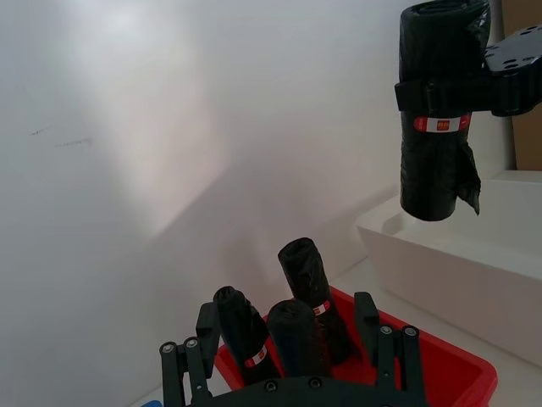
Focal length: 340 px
Of the spot at pixel (459, 265) and the spot at pixel (398, 314), the one farther from the camera is the spot at pixel (398, 314).
The Euclidean distance from the spot at pixel (141, 348) to the spot at pixel (255, 257) measures 20.3 centimeters.
As the crow flies, the spot at pixel (239, 66) to the spot at pixel (332, 344) is 39.3 centimeters.
